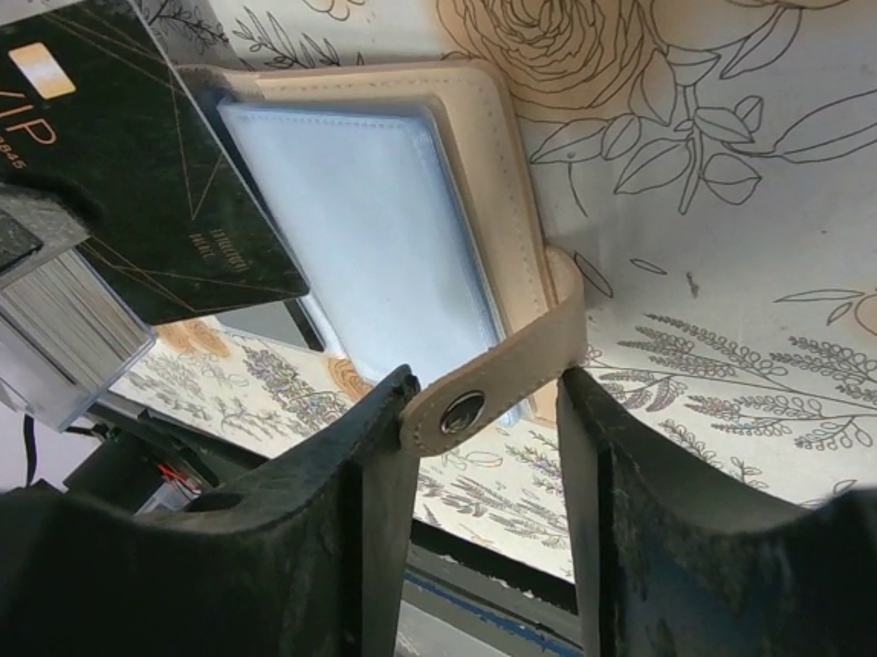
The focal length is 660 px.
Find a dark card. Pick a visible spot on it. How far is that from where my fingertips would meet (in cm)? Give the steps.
Where the fingertips would meet: pixel (488, 379), depth: about 14.9 cm
Dark card: pixel (60, 87), depth: about 14.1 cm
Ahead = object depth - fingertip depth = 14.1 - 14.9 = -0.8 cm
Right of the fingertips: about -9.2 cm
Down from the fingertips: about -6.3 cm
Straight-line distance = sqrt(ahead^2 + right^2 + down^2) = sqrt((-0.8)^2 + (-9.2)^2 + (-6.3)^2) = 11.2 cm
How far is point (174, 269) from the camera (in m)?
0.178
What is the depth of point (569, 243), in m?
0.138
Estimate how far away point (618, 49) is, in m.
0.102
